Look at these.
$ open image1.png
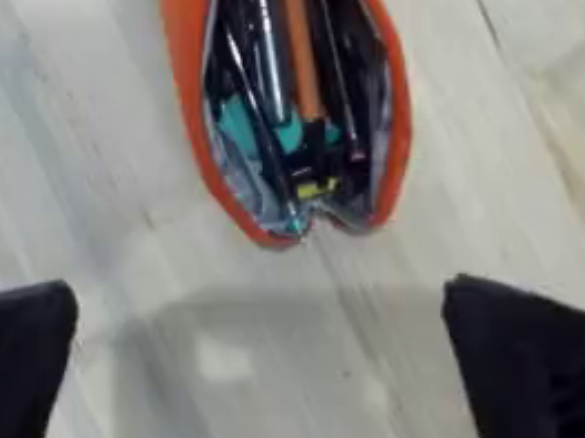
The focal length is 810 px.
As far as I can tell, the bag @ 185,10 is 34.6 cm from the camera.
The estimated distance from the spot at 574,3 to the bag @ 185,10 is 22.3 cm.
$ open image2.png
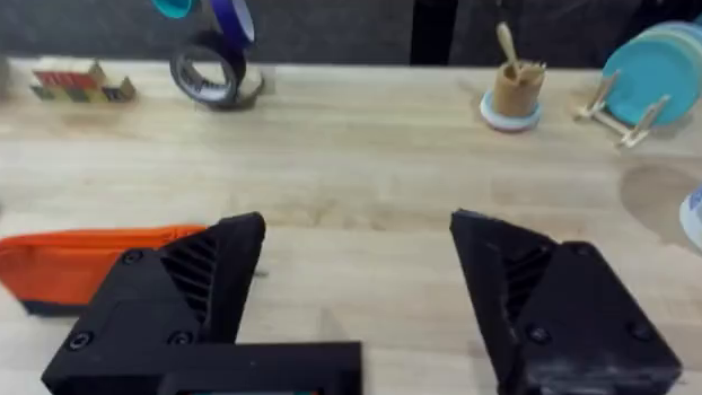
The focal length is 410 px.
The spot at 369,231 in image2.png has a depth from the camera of 49.1 cm.
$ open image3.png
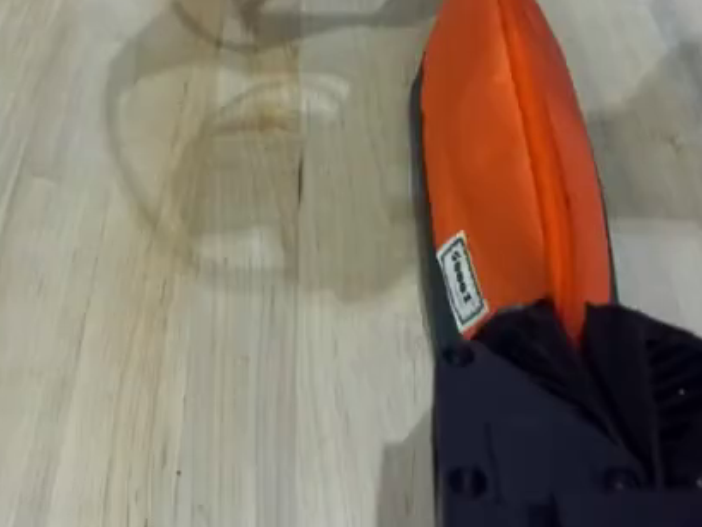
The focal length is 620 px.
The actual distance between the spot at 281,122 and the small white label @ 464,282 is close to 16.5 cm.
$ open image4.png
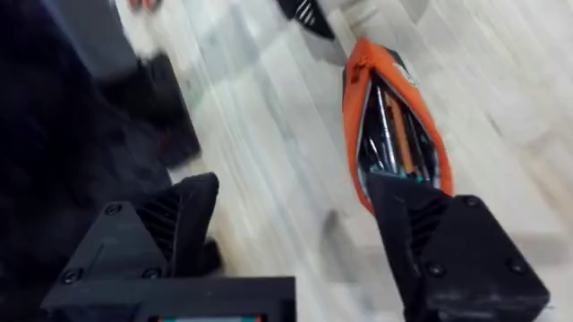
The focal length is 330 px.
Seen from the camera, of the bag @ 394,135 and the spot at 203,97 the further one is the spot at 203,97.
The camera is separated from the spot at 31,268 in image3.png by 30.3 cm.
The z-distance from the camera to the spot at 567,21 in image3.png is 39.1 cm.
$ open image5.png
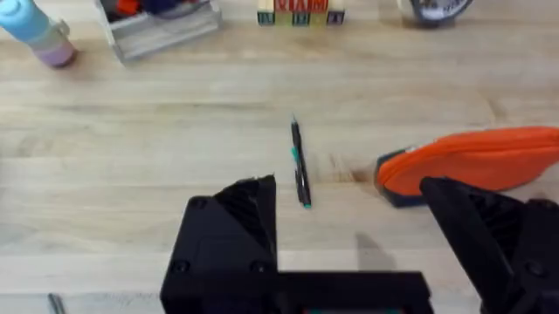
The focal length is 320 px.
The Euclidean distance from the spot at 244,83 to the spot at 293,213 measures 22.7 cm.
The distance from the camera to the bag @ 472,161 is 36.7 cm.
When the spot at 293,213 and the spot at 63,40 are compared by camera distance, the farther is the spot at 63,40.
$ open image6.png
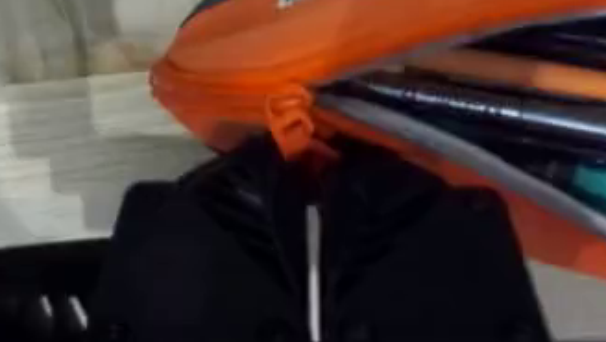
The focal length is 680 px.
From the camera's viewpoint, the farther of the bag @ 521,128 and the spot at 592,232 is the bag @ 521,128.
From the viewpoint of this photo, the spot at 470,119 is 23.3 cm away.
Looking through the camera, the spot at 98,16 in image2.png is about 223.2 cm away.
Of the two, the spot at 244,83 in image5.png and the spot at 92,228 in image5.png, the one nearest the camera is the spot at 92,228 in image5.png.
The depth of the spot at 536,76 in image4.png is 38.1 cm.
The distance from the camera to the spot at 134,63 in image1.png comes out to 43.2 cm.
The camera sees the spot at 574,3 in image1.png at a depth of 44.8 cm.
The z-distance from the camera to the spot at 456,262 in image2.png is 46.2 cm.
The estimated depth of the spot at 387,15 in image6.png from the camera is 18.4 cm.
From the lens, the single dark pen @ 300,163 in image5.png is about 44.8 cm away.
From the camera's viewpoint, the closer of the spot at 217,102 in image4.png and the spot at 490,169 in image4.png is the spot at 490,169 in image4.png.
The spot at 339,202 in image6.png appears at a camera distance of 17.1 cm.
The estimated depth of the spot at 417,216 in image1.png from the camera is 44.1 cm.
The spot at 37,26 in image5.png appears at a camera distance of 45.6 cm.
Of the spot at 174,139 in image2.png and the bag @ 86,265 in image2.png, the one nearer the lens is the bag @ 86,265 in image2.png.
